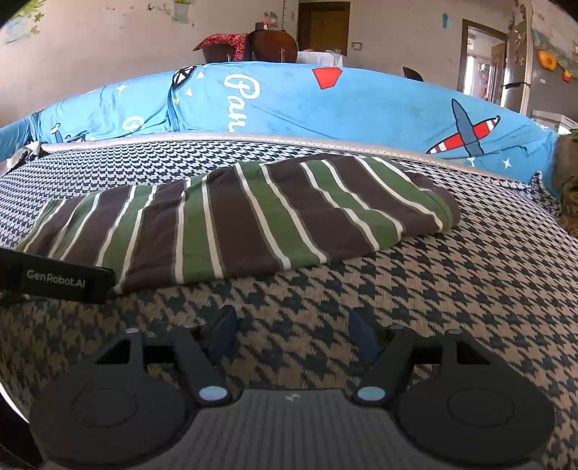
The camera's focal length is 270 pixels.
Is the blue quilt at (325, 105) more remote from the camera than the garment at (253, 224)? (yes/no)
yes
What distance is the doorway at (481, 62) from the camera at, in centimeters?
270.6 cm or so.
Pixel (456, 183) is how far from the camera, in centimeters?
The camera is 36.6 cm from pixel (456, 183).
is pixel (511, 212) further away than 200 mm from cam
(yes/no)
yes
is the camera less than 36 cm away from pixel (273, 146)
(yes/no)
no
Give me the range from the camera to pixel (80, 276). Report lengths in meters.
Approximately 0.126 m.
